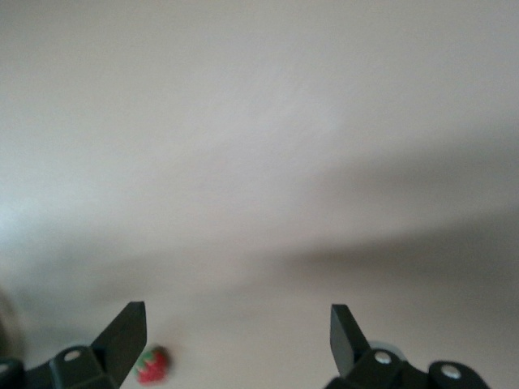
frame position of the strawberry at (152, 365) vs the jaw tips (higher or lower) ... Lower
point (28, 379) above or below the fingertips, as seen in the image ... Below
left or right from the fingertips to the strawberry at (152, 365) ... Left
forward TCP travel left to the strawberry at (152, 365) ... 0.151 metres
